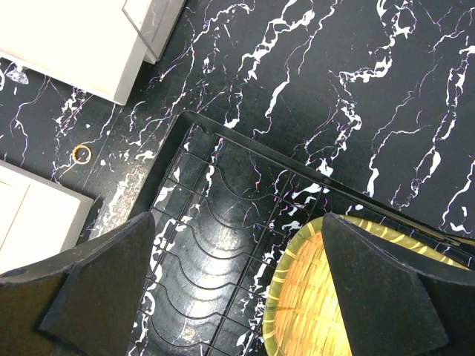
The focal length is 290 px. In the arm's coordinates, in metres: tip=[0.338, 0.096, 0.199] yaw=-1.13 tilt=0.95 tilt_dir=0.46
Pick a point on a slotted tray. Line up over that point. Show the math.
Slotted tray: pixel (230, 200)
Where the gripper would land: (244, 211)
Offset right in the image ≈ -0.015 m
Offset up in the image ≈ 0.012 m
Image right, in the arm's axes = (cos(yaw), sin(yaw)) = (cos(-1.13), sin(-1.13)) = (0.427, -0.904)
Image up, in the arm's axes = (-sin(yaw), cos(yaw)) = (0.904, 0.427)
Move = offset right * image right + offset up * image up = -0.015 * (0.427, -0.904) + 0.012 * (0.904, 0.427) = (0.004, 0.019) m
New position = tip + move = (0.338, 0.096) + (0.004, 0.019) = (0.342, 0.115) m
Length of the move = sqrt(0.004^2 + 0.019^2) = 0.019 m
Lined up before moving (within 0.02 m)? 0.019 < 0.02, so yes
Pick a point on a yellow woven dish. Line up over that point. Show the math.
Yellow woven dish: pixel (302, 325)
Where the gripper would land: (244, 211)
Offset right in the image ≈ 0.059 m
Offset up in the image ≈ -0.115 m
Image right, in the arm's axes = (cos(yaw), sin(yaw)) = (cos(-1.13), sin(-1.13)) = (0.427, -0.904)
Image up, in the arm's axes = (-sin(yaw), cos(yaw)) = (0.904, 0.427)
Move = offset right * image right + offset up * image up = 0.059 * (0.427, -0.904) + (-0.115) * (0.904, 0.427) = (-0.079, -0.102) m
New position = tip + move = (0.338, 0.096) + (-0.079, -0.102) = (0.259, -0.006) m
Length of the move = sqrt((-0.079)^2 + (-0.102)^2) = 0.129 m
Lined up before moving (within 0.02 m)? 0.129 >= 0.02, so no
